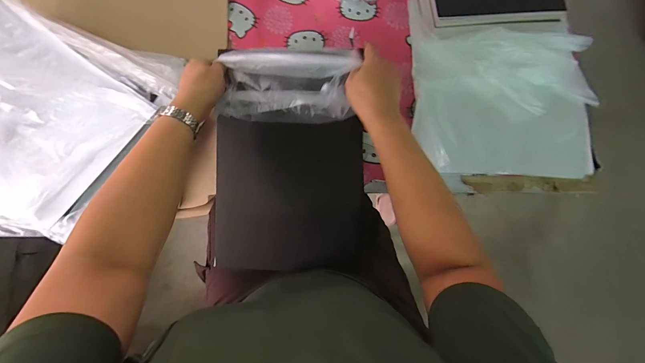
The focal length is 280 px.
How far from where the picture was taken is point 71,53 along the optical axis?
1.657 ft

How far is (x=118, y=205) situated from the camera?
30.2cm

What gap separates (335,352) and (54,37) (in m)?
0.695

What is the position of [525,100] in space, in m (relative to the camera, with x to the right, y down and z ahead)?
(0.392, -0.157, 0.543)

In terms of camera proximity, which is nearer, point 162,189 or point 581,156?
point 162,189

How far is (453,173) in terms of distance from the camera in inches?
21.31

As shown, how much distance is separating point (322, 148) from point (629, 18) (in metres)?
1.871

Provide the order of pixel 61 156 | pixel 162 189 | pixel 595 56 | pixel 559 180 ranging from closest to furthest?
pixel 162 189
pixel 61 156
pixel 559 180
pixel 595 56

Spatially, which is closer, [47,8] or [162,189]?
[162,189]

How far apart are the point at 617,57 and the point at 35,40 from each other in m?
2.214

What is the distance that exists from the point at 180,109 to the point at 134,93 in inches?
7.79

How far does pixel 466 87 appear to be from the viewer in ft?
1.819

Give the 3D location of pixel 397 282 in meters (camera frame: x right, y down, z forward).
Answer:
(0.139, 0.188, 0.521)

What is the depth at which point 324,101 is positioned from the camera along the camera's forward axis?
1.408ft

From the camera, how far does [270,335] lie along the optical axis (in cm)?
24.5

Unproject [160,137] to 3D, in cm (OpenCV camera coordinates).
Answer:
(-20.1, -5.5, 35.0)

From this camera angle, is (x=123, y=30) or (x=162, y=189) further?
(x=123, y=30)

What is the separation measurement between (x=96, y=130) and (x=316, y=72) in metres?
0.393

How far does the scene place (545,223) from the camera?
1182mm

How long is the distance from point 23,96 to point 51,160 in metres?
0.121

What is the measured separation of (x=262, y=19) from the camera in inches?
23.81

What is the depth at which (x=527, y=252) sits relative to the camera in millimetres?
1169

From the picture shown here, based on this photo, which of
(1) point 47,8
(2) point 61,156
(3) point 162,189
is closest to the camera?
(3) point 162,189
